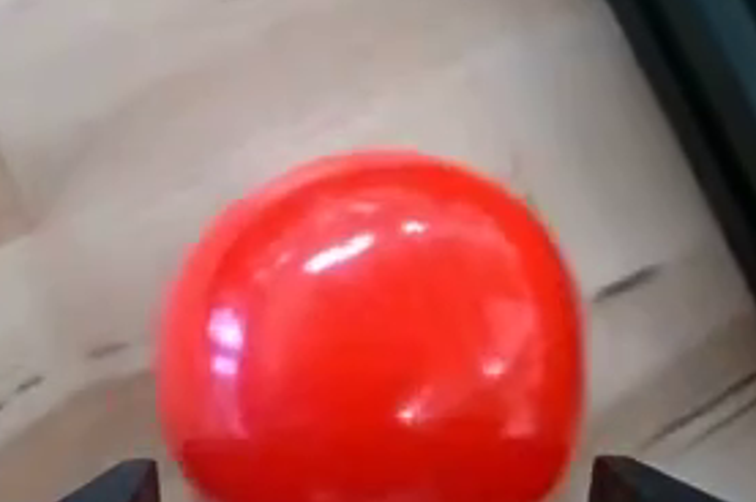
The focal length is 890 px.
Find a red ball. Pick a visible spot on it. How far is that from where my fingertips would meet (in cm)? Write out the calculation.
Where the fingertips would meet: pixel (387, 499), depth ≈ 10.9 cm
Red ball: pixel (375, 328), depth ≈ 10.3 cm
Ahead = object depth − fingertip depth = 10.3 − 10.9 = -0.6 cm
Right of the fingertips ≈ -0.2 cm
Down from the fingertips ≈ -2.1 cm
Straight-line distance = √(ahead² + right² + down²) = √((-0.6)² + (-0.2)² + (-2.1)²) = 2.2 cm
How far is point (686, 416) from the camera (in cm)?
14.3
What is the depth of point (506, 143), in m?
0.15
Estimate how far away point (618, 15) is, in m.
0.15
